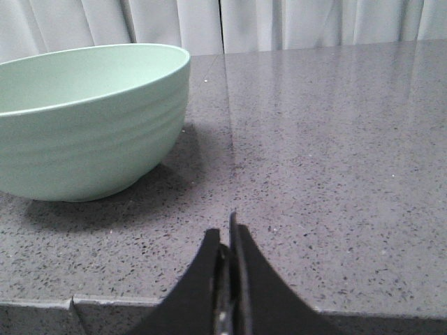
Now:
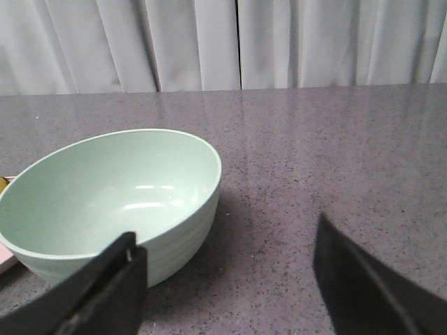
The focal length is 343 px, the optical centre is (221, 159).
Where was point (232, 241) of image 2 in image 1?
[207, 161]
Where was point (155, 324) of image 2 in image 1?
[112, 230]
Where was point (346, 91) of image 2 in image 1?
[331, 49]
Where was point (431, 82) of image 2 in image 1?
[419, 38]
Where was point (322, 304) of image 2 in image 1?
[307, 204]
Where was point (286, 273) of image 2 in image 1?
[266, 181]
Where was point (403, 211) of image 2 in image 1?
[396, 128]
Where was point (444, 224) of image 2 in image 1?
[442, 135]
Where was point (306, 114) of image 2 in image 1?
[291, 66]
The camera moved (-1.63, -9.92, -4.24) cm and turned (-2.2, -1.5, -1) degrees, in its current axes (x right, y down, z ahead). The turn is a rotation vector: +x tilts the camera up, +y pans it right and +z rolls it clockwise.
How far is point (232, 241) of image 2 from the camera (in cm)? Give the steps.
In image 1: (207, 161)
Lens distortion: small
With the camera's turn undone = (207, 161) rotated by (2.2, 1.5, 1) degrees = (216, 148)
Parallax in y = 148 - 241 = -93 px
Pixels from centre = 148 - 159 = -11 px
Depth = (focal length * move down - pixels from centre * move ahead) / parallax = (343 * (-9.92) - (-11) * (-4.24)) / (-93) = (-3402.56 - 46.64) / (-93) = -3449.2 / (-93) = 37.1 cm
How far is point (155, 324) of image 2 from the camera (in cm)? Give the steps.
In image 1: (112, 230)
Lens distortion: small
With the camera's turn undone = (112, 230) rotated by (2.2, 1.5, 1) degrees = (121, 214)
Parallax in y = 214 - 324 = -110 px
Pixels from centre = 214 - 159 = 55 px
Depth = (focal length * move down - pixels from centre * move ahead) / parallax = (343 * (-9.92) - 55 * (-4.24)) / (-110) = (-3402.56 - (-233.2)) / (-110) = -3169.36 / (-110) = 28.8 cm
